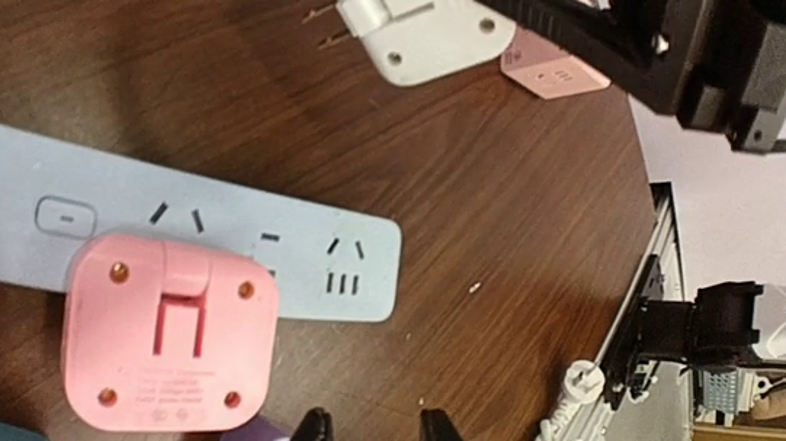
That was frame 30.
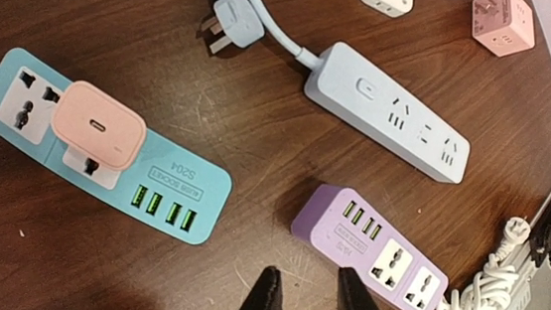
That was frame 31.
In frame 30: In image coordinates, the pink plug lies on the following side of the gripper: left.
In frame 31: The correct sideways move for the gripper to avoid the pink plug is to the left.
